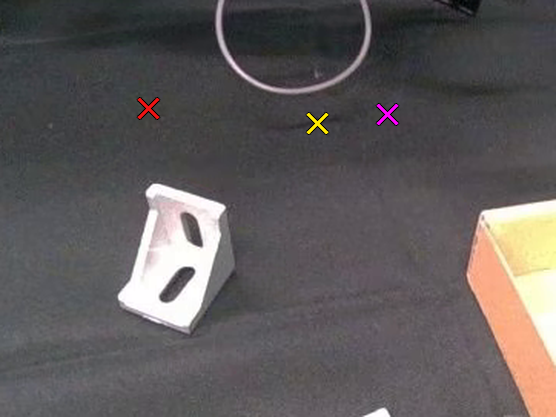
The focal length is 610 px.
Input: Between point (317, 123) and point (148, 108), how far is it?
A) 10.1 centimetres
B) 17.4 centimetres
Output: A) 10.1 centimetres
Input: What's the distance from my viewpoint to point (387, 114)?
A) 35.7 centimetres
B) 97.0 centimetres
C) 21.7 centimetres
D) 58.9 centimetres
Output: A) 35.7 centimetres
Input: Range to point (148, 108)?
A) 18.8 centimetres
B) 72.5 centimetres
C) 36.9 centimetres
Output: C) 36.9 centimetres
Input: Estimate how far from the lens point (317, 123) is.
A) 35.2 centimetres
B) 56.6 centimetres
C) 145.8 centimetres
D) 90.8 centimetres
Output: A) 35.2 centimetres
